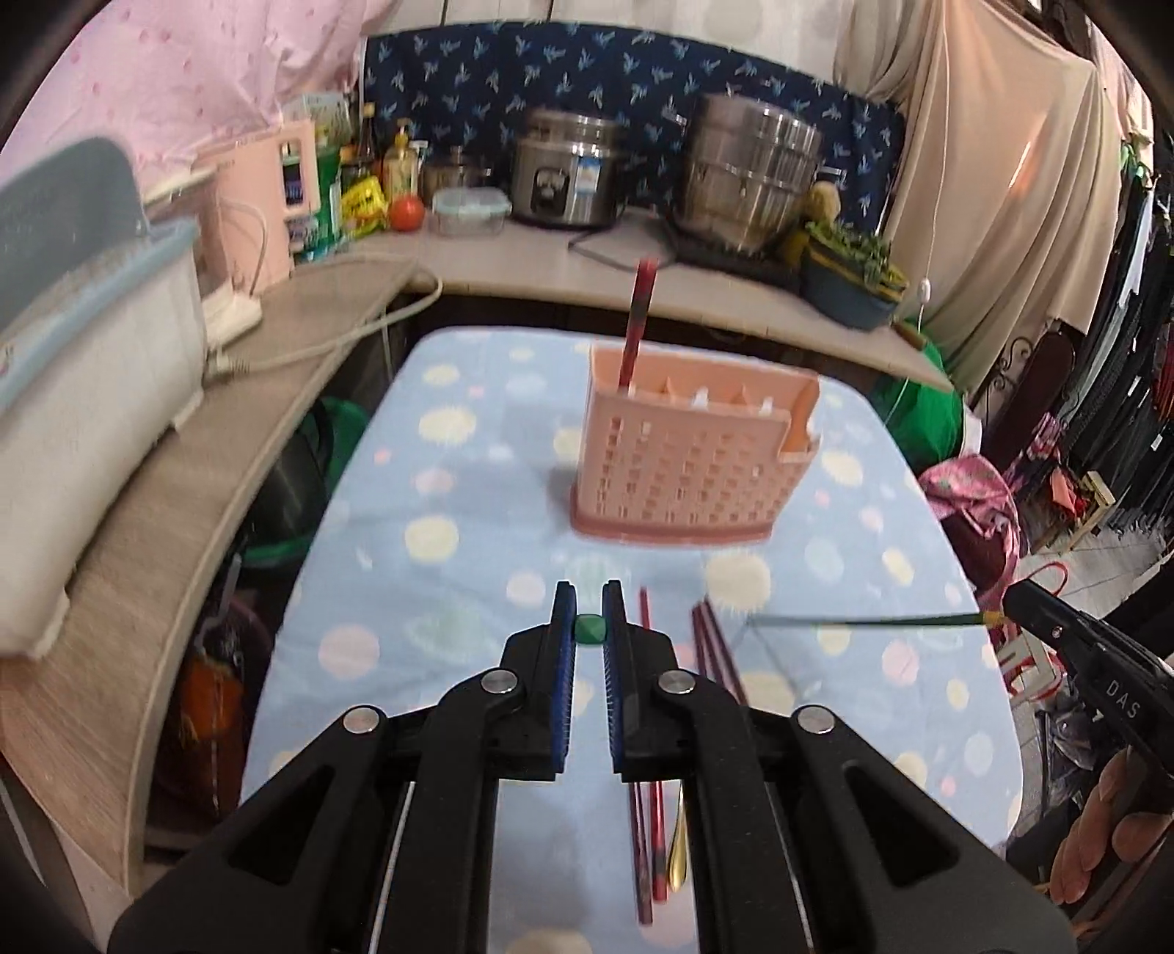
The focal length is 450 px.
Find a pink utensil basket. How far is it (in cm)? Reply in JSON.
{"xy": [670, 468], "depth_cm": 32.0}
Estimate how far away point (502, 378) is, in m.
0.520
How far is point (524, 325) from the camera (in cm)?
69.5
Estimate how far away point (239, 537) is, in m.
0.447
